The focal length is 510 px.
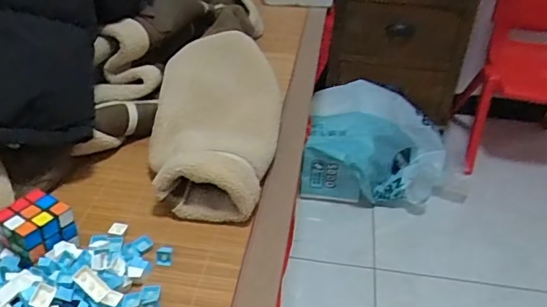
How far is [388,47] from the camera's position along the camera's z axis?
5.072ft

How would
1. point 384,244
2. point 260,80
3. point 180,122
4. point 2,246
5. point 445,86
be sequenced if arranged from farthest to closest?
1. point 445,86
2. point 384,244
3. point 260,80
4. point 180,122
5. point 2,246

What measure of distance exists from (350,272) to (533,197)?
75.7cm

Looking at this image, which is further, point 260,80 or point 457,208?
point 457,208

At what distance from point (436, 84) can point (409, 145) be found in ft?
1.043

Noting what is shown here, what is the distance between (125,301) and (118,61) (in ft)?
1.442

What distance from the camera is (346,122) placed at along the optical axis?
1.434 meters

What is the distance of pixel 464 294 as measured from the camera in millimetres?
1189

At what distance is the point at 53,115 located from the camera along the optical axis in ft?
2.165

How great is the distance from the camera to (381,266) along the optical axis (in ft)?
4.077

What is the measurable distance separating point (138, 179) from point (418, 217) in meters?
0.937

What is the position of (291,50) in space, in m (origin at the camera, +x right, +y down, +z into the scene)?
(0.041, -0.238, 1.172)

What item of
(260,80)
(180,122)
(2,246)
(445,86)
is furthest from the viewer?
(445,86)

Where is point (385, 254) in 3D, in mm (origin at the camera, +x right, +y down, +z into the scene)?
(283, 254, 1285)

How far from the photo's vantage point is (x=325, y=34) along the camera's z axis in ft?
4.122

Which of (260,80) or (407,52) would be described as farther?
(407,52)

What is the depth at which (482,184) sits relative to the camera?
1.585 m

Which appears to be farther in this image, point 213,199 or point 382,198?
point 382,198

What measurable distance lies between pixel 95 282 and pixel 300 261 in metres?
0.761

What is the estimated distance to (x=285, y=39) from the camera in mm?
1217

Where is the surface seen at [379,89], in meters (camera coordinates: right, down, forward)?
(0.331, -0.200, 1.594)

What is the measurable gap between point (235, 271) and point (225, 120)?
26.3 centimetres

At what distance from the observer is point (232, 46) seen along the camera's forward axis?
89.6 cm
